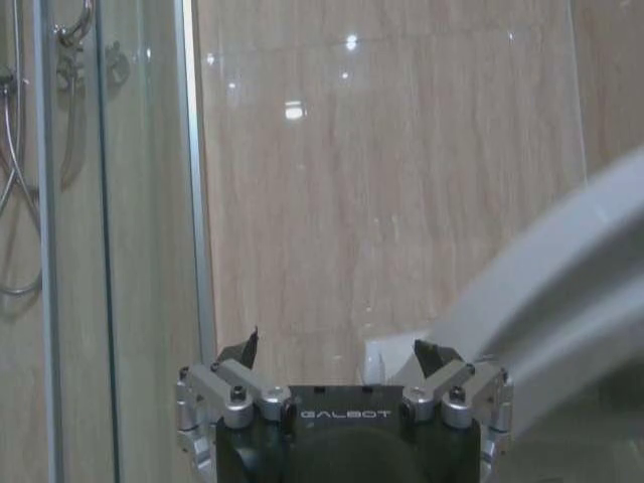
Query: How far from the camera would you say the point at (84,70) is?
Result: 46.8 cm.
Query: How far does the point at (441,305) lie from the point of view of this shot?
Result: 85.8 cm.
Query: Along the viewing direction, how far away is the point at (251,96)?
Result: 87.8 cm.
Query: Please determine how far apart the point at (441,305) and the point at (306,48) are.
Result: 63.7 cm.
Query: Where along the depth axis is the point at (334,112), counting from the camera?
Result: 88.8 cm.
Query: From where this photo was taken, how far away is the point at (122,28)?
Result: 55.2 cm.
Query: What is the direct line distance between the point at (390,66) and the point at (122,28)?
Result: 64.8 cm.
